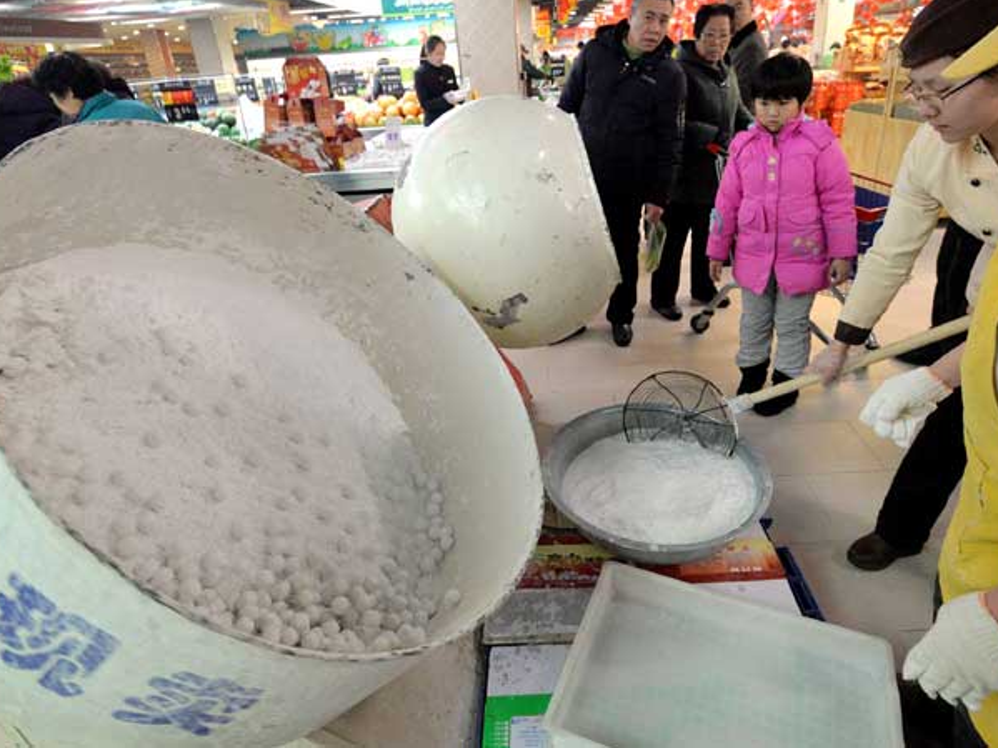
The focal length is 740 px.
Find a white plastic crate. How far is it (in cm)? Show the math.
Position in the image: (715, 673)
Opposite edges: (568, 660), (895, 693)
Size in pixels = sqrt((895 - 568)^2 + (693 - 660)^2) = 329 px
Physical size ≈ 48.4 cm
Depth = focal length * physical size / size in pixels = 740 * 48.4 / 329 = 108.9 cm
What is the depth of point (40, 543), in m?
0.564
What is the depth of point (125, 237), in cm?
90.2
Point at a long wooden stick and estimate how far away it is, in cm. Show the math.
Position in the image: (855, 364)
Opposite edges: (728, 407), (970, 322)
Size in pixels = sqrt((970 - 728)^2 + (407 - 322)^2) = 256 px
Physical size ≈ 46.1 cm
Depth = focal length * physical size / size in pixels = 740 * 46.1 / 256 = 133.3 cm
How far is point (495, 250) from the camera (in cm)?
107.4
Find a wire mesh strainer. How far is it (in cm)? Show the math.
Position in the image: (718, 410)
Opposite edges: (625, 427), (965, 330)
Size in pixels = sqrt((965 - 625)^2 + (427 - 330)^2) = 354 px
Physical size ≈ 75.8 cm
Depth = focal length * physical size / size in pixels = 740 * 75.8 / 354 = 158.5 cm
